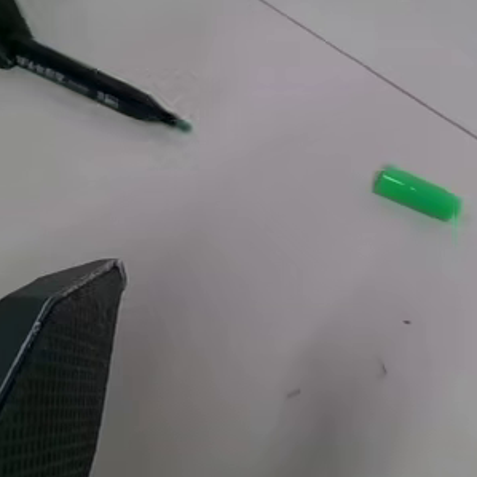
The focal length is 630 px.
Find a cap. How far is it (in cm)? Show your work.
Pixel: (415, 193)
Edge pixels: (374, 175), (460, 211)
Span in pixels = sqrt((460 - 374)^2 + (211 - 175)^2) = 93 px
True span: about 3.9 cm
Depth = focal length * true span / span in pixels = 630 * 3.9 / 93 = 26.4 cm
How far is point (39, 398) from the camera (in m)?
0.07
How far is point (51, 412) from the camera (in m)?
0.07
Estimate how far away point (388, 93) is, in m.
0.32
